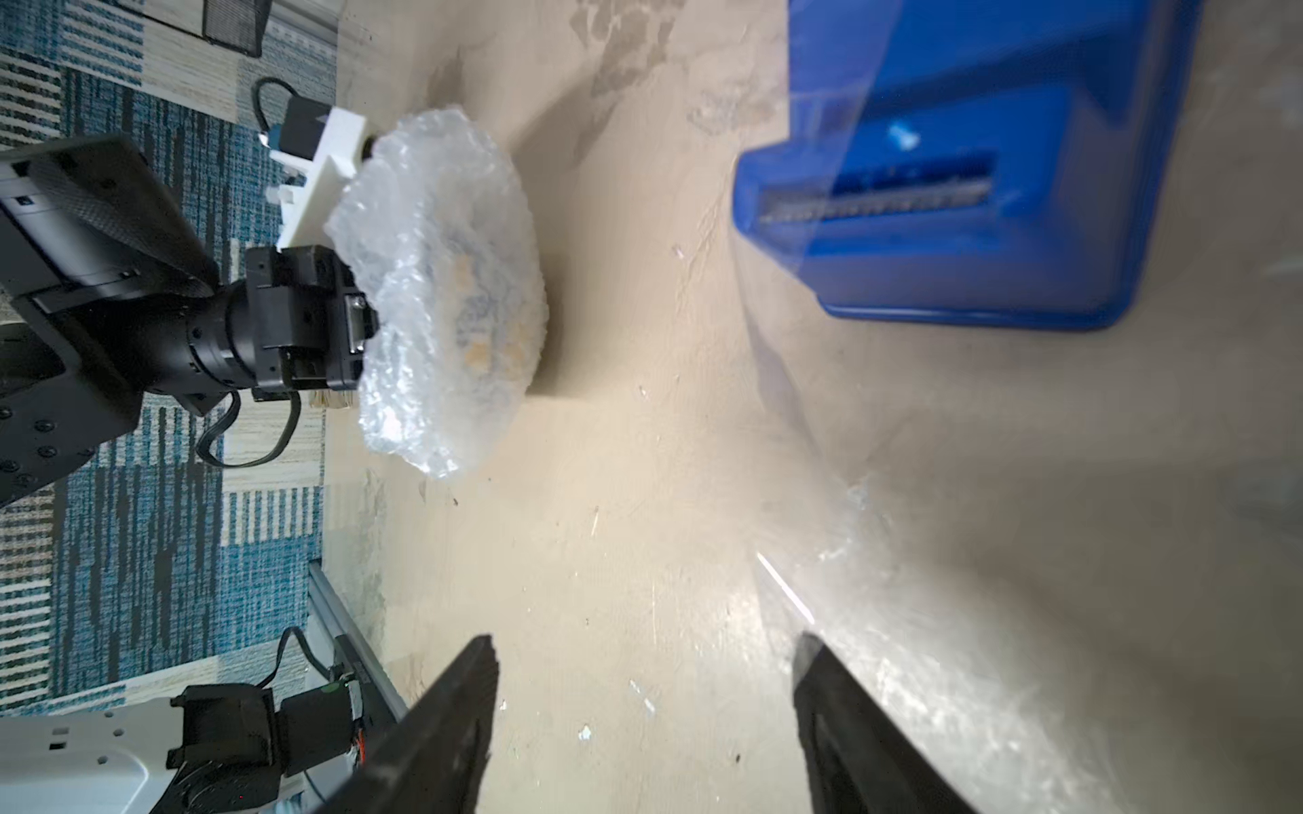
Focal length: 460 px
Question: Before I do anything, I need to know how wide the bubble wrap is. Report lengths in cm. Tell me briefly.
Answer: About 6.3 cm across.

